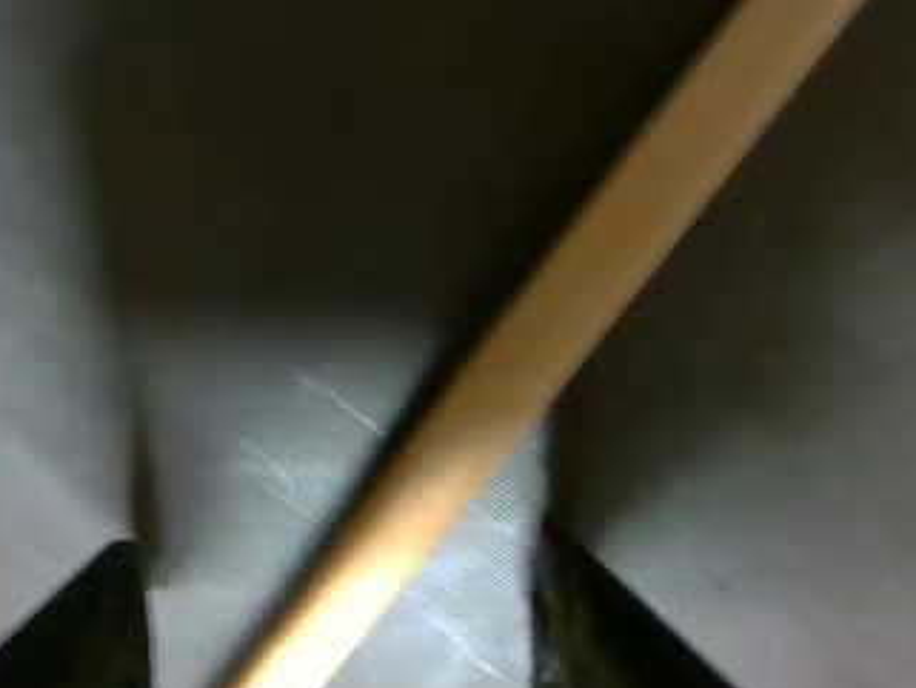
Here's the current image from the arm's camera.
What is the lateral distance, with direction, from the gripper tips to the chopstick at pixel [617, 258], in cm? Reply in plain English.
2.5 cm right to line up with the chopstick at pixel [617, 258].

